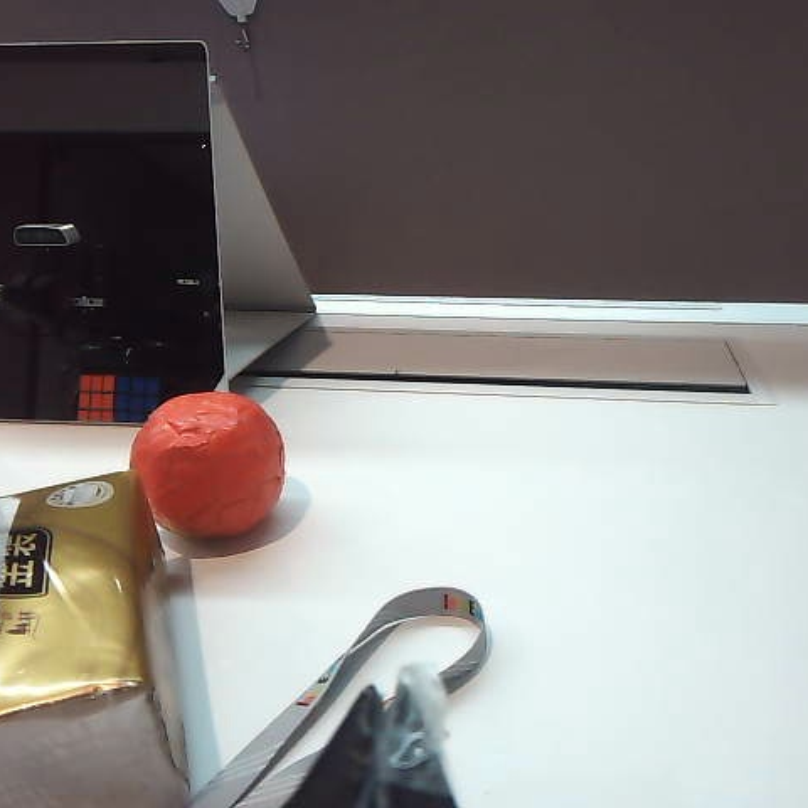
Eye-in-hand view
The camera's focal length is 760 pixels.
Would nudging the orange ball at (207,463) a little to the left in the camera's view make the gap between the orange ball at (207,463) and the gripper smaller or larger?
larger

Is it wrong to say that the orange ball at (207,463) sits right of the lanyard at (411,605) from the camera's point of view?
yes

